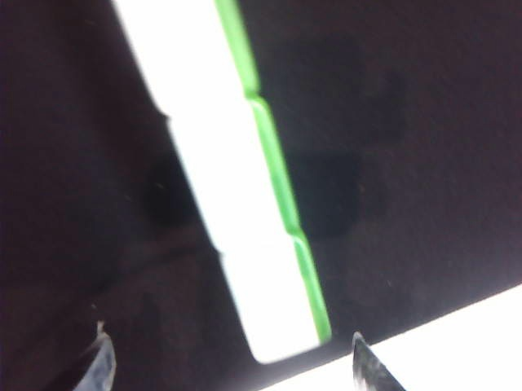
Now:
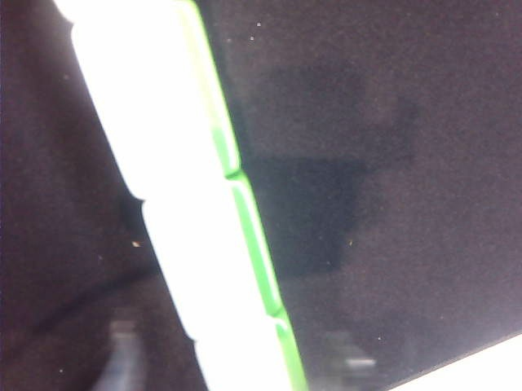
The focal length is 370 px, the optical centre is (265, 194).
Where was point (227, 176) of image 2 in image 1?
[247, 96]
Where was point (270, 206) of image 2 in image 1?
[285, 154]
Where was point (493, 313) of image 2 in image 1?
[500, 261]
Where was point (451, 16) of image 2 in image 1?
out of view
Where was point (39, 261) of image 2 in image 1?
[74, 204]
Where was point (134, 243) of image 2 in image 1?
[160, 188]
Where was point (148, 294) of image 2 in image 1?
[173, 236]
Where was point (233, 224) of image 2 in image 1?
[255, 145]
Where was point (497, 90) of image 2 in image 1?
[502, 40]
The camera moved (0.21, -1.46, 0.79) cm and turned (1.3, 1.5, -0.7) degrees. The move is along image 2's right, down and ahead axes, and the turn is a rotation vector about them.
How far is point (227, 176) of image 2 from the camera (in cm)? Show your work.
In image 1: (247, 96)
Lens distortion: small
Corrected for the turn = (247, 96) rotated by (-1.3, -1.5, 0.7) degrees = (239, 105)
Disparity in y = 105 − 176 = -71 px
Pixels from centre = 105 − 194 = -89 px
Depth = (focal length × move down − pixels from centre × move ahead) / disparity = (370 × (-1.46) − (-89) × 0.79) / (-71) = (-540.2 − (-70.31)) / (-71) = -469.89 / (-71) = 6.6 cm
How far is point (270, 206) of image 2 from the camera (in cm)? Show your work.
In image 1: (285, 154)
Lens distortion: small
Corrected for the turn = (285, 154) rotated by (-1.3, -1.5, 0.7) degrees = (276, 163)
Disparity in y = 163 − 206 = -43 px
Pixels from centre = 163 − 194 = -31 px
Depth = (focal length × move down − pixels from centre × move ahead) / disparity = (370 × (-1.46) − (-31) × 0.79) / (-43) = (-540.2 − (-24.49)) / (-43) = -515.71 / (-43) = 12.0 cm
